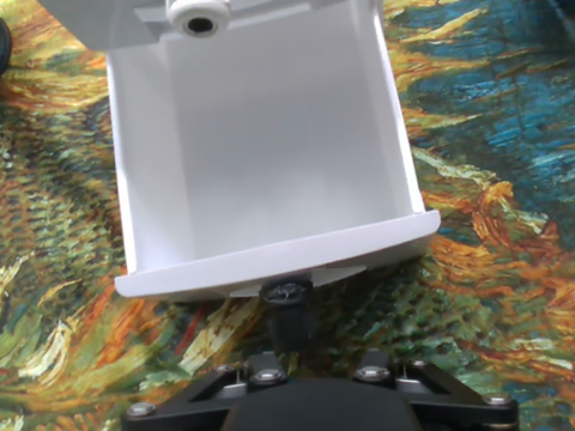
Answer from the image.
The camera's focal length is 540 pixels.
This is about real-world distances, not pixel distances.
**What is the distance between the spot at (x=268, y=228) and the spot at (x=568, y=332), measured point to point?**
Around 200 mm.

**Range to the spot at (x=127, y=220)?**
I'd say 294 mm.

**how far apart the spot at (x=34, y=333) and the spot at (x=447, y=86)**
They're about 330 mm apart.

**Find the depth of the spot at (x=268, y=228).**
It's roughly 368 mm from the lens.

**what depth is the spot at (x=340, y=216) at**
It's roughly 361 mm from the lens.

